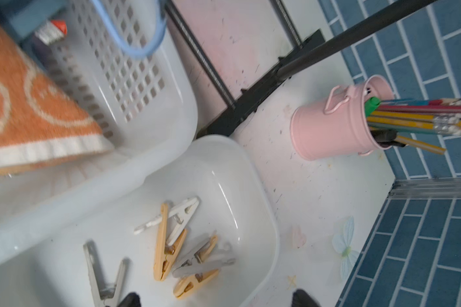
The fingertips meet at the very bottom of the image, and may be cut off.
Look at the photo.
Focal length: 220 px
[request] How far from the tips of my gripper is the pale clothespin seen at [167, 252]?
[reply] 16.1 cm
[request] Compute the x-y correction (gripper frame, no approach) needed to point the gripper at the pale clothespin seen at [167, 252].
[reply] 5.0 cm to the left, 9.4 cm down
